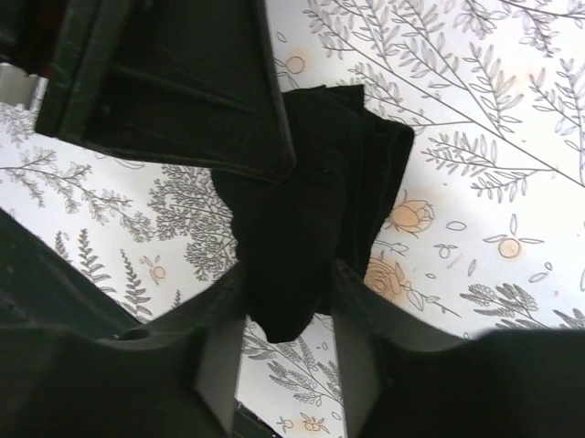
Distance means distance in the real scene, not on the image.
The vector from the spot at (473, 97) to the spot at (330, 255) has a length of 94 millimetres.
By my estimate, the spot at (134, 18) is 87 millimetres from the camera.
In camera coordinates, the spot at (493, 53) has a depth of 150 millimetres.
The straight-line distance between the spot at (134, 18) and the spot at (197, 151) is 42 millimetres.
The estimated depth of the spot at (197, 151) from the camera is 118 millimetres.
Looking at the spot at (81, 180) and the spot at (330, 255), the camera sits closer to the spot at (330, 255).
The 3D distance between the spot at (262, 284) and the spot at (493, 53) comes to 137 millimetres.
